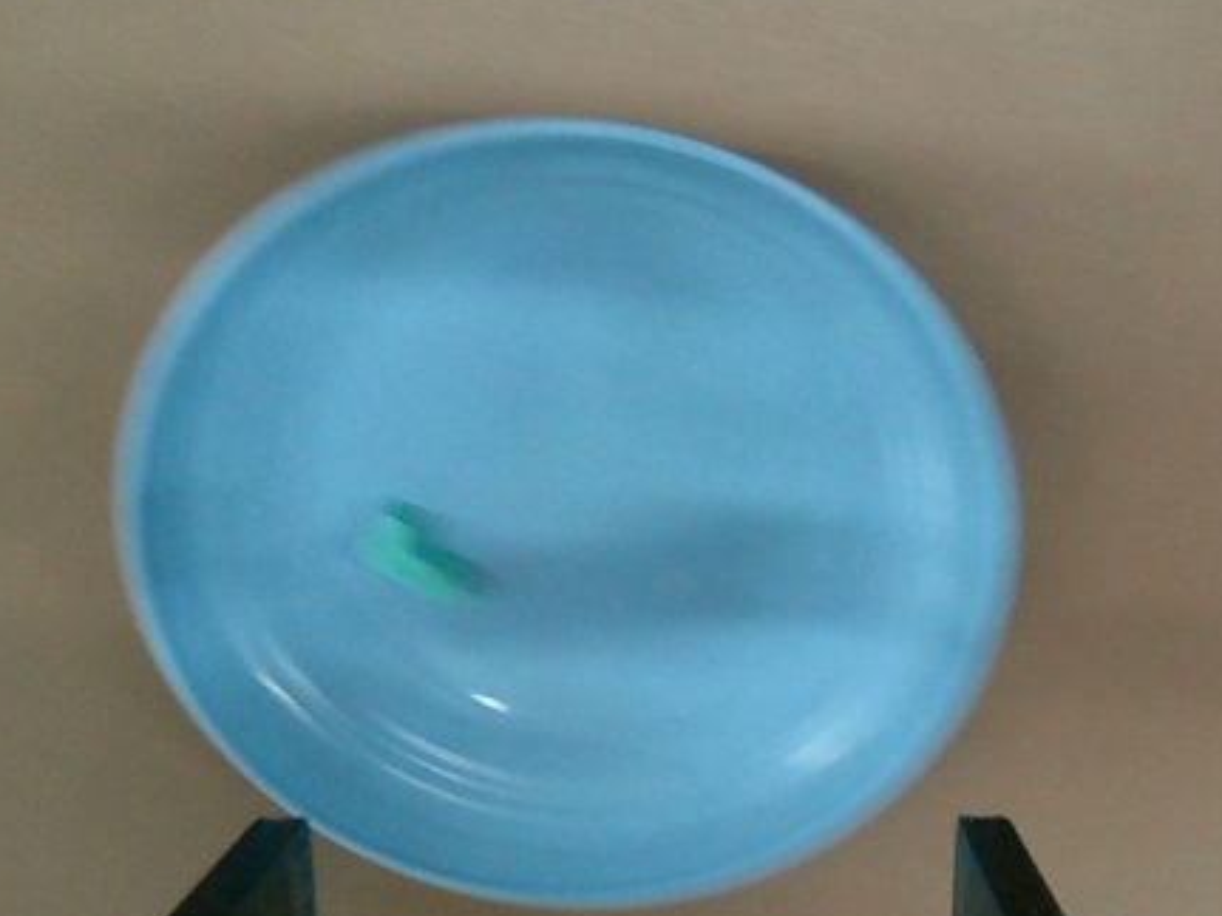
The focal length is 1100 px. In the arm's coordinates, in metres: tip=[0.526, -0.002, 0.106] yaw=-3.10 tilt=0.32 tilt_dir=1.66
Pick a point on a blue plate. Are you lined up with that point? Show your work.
Blue plate: pixel (568, 511)
Going straight down, the gripper lands at: (653, 507)
Gap right in the image ~ -0.021 m
Gap up in the image ~ 0.000 m
Image right, in the arm's axes = (cos(yaw), sin(yaw)) = (cos(-3.10), sin(-3.10)) = (-0.999, -0.042)
Image up, in the arm's axes = (-sin(yaw), cos(yaw)) = (0.042, -0.999)
Move = gap right * image right + gap up * image up = -0.021 * (-0.999, -0.042) + 0.000 * (0.042, -0.999) = (0.021, 0.001) m
Goal = tip + move = (0.526, -0.002) + (0.021, 0.001) = (0.547, -0.001) m
Distance to move = sqrt(0.021**2 + 0.001**2) = 0.021 m
Lined up (within 0.02 m)? 0.021 >= 0.02, so no
